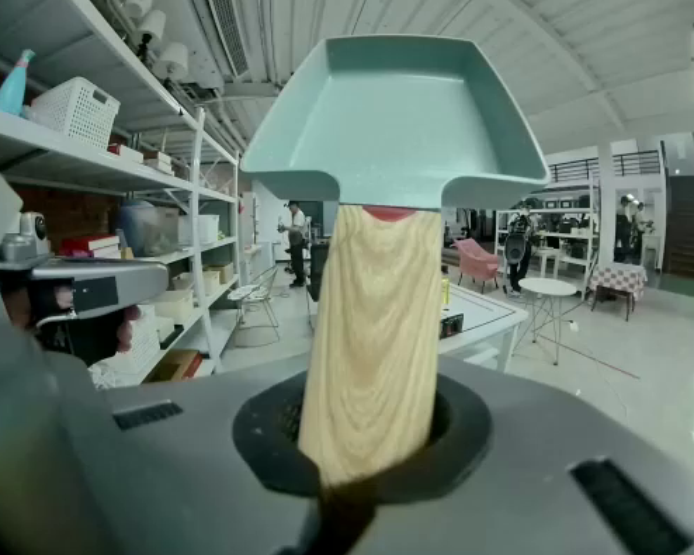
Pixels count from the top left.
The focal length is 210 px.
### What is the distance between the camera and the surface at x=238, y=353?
About 195.4 centimeters.

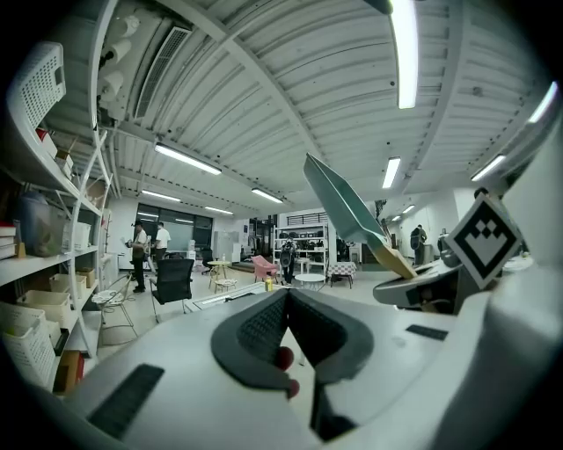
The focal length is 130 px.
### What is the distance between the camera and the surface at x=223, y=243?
About 506.6 centimeters.

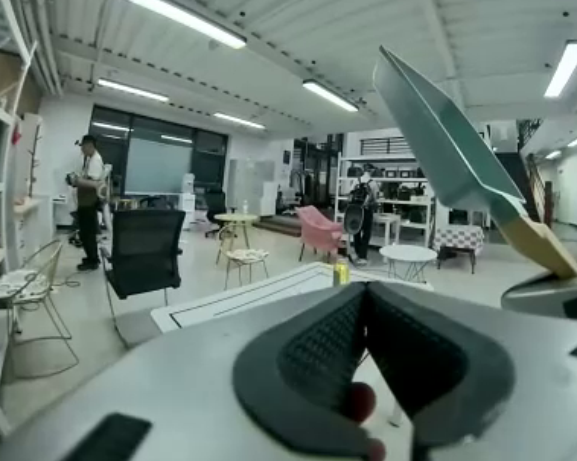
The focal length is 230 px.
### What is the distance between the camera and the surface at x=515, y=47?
About 113.7 centimeters.

